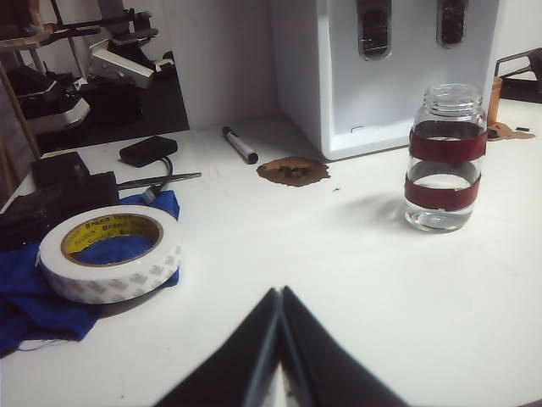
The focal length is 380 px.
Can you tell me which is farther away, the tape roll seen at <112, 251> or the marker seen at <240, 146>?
The marker

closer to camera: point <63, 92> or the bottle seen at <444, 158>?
The bottle seen at <444, 158>

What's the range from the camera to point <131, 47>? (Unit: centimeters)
547.9 cm

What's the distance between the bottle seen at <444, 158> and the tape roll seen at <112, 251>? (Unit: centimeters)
30.9 cm

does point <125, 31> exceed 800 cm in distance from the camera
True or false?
False

